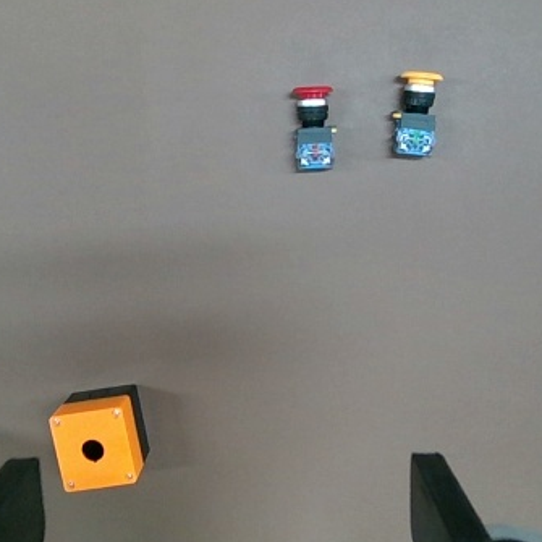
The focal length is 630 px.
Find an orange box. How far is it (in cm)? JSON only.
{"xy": [99, 439], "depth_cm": 58.8}
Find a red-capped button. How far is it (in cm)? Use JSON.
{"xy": [304, 91], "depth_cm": 57.9}
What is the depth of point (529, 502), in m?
0.652
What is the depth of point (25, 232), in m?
0.629
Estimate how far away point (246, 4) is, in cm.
59.3
